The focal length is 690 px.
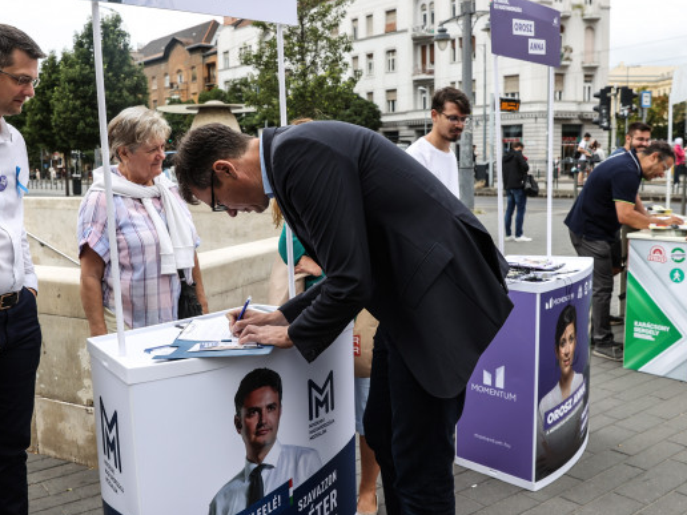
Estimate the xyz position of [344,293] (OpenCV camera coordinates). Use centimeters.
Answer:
(0, 10, 190)

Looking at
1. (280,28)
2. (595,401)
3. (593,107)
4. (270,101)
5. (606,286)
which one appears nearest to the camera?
(280,28)

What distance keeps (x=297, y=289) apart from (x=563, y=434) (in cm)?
175

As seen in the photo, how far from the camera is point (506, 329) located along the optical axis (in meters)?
3.54

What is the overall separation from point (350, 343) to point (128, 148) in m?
1.32

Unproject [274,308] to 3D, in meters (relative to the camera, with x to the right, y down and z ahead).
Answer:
(-0.27, 0.20, 2.68)

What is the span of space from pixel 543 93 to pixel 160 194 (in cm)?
4666

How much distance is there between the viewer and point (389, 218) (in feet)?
6.50

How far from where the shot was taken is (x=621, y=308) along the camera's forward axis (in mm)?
7127

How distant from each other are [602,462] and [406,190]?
2715mm

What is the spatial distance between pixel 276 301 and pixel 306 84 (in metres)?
24.0

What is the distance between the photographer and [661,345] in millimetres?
5433

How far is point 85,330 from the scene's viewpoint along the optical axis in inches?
145

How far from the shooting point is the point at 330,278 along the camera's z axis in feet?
6.28

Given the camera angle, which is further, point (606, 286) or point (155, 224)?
point (606, 286)

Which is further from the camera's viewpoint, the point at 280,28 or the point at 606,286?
the point at 606,286

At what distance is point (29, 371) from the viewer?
106 inches

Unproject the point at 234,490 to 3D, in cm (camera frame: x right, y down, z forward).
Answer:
(-34, 72, 215)

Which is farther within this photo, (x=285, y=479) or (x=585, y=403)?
(x=585, y=403)

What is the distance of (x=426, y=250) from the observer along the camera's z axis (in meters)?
1.98

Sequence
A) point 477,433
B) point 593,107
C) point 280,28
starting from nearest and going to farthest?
point 280,28 < point 477,433 < point 593,107

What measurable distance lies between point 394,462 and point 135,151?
1749mm

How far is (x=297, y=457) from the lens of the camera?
236cm
